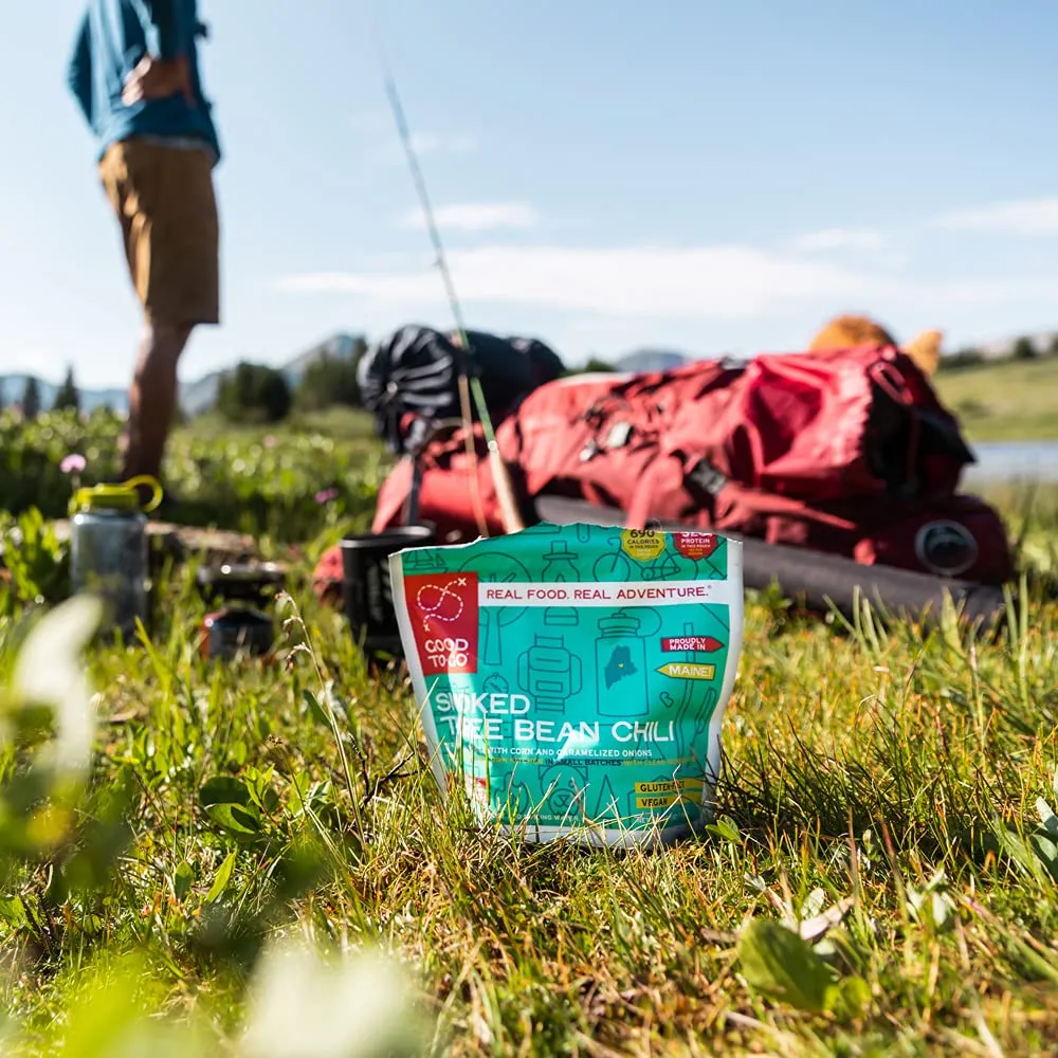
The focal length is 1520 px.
Between pixel column 861, row 430 and pixel column 723, row 801, the lens is nearest to pixel column 723, row 801.
The estimated distance from the water bottle at pixel column 112, row 550 to the red backpack at pixel column 739, row 457 is 0.77 meters.
The z-distance from the camera to the red backpack at pixel column 739, row 457 is 1.85 meters.
